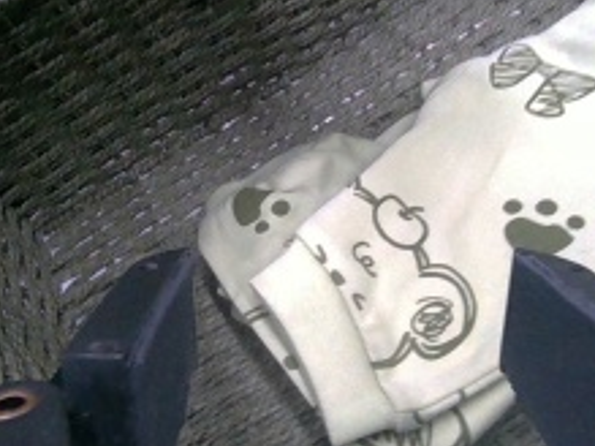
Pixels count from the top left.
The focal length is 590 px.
The camera is separated from the point at [533, 308] by 3.7 in.
Of the two, the point at [150, 324] and the point at [96, 216], the farther is the point at [96, 216].
How much farther the point at [313, 417] is than the point at [164, 344] from the camera: 5.7 in.
Between the point at [240, 194] and the point at [373, 96], the one closer to the camera is the point at [240, 194].
